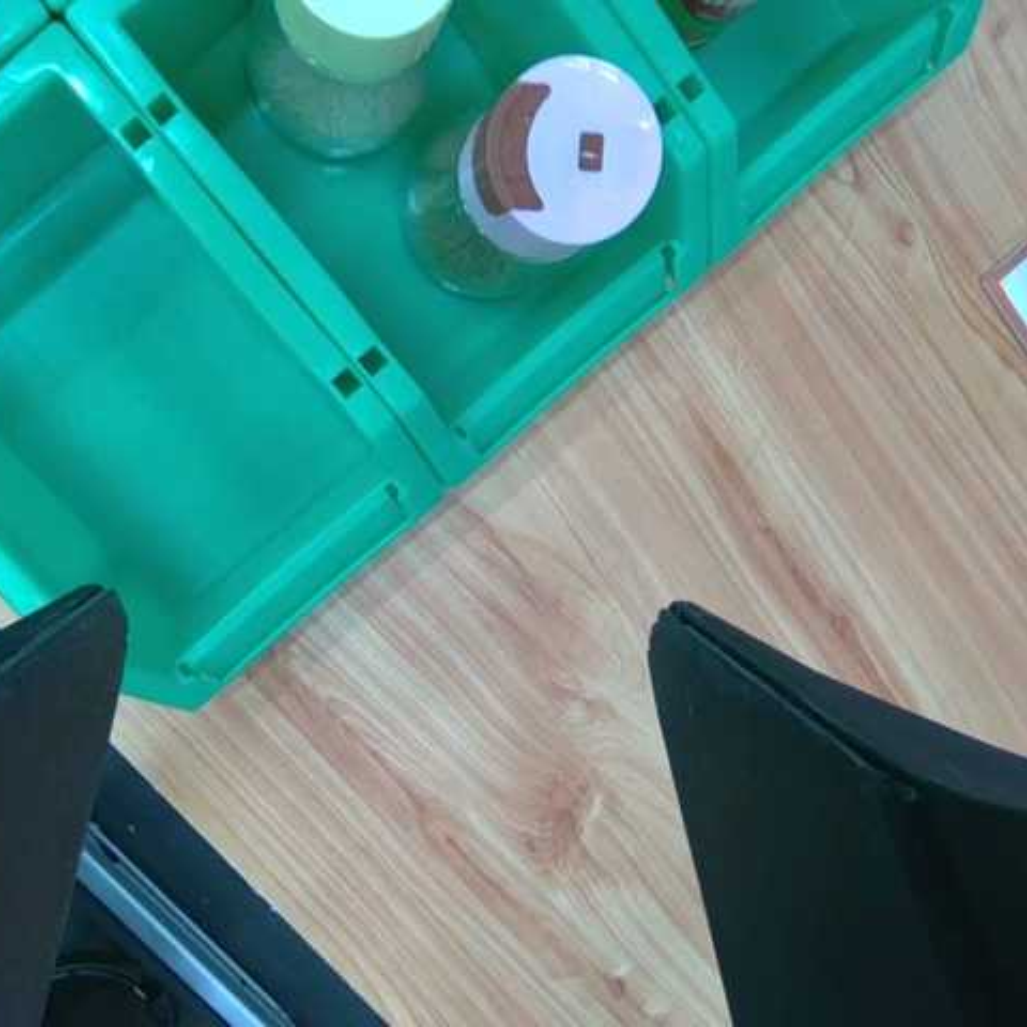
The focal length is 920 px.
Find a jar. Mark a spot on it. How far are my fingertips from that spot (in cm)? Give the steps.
Where the fingertips would meet: at (387, 615), depth ≈ 14.9 cm
Jar: at (538, 176), depth ≈ 23.4 cm
Forward = object depth − fingertip depth = 23.4 − 14.9 = 8.5 cm
Right of the fingertips ≈ 3.8 cm
Down from the fingertips ≈ -10.2 cm
Distance = √(forward² + right² + down²) = √(8.5² + 3.8² + (-10.2)²) = 13.8 cm
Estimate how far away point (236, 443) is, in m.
0.343
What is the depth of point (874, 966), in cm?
7.9
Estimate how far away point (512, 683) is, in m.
0.373
